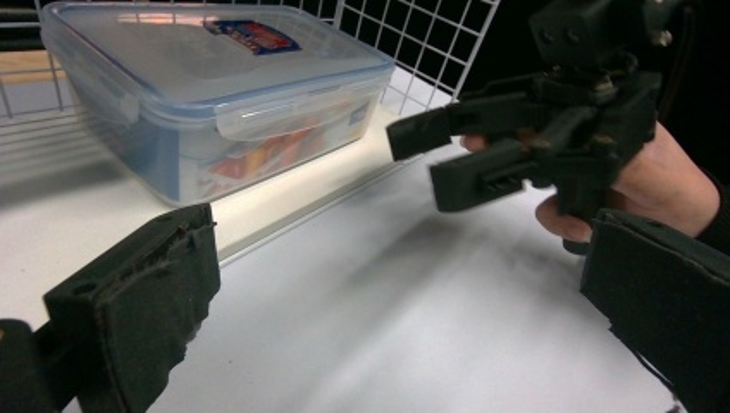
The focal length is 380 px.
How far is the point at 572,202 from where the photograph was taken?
21.0cm

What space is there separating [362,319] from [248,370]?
2.56 inches

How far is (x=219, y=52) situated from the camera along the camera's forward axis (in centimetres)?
22.6

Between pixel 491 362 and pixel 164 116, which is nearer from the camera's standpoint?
pixel 164 116

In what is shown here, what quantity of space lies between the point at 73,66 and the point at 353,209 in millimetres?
185

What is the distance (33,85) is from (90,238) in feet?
0.508

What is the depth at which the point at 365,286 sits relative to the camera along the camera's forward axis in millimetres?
225

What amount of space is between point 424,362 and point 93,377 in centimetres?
16.8

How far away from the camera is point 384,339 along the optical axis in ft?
0.660

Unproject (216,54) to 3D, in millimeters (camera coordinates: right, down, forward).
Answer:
(-90, -92, 224)

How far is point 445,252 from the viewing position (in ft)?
0.884

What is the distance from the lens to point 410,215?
0.291 meters

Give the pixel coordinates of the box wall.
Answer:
(262, 152)

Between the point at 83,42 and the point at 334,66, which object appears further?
the point at 334,66

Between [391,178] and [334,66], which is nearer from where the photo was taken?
[334,66]

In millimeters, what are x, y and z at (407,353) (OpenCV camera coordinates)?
(22, 78, 198)

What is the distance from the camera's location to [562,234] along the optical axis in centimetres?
23.5

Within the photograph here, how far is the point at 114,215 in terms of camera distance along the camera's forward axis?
19.6cm
